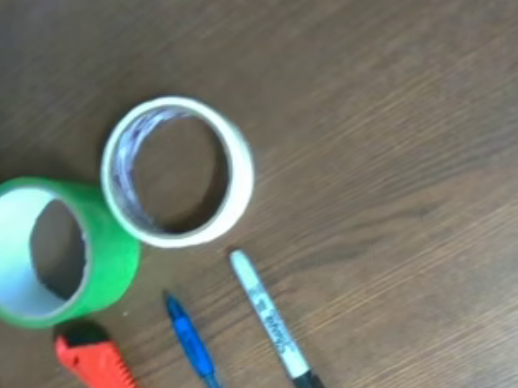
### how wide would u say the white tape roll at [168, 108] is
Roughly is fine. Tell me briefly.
94 millimetres, roughly.

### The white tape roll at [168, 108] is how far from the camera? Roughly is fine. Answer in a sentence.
It's 339 millimetres away.

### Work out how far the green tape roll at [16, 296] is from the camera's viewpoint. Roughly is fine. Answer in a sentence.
Its depth is about 349 millimetres.

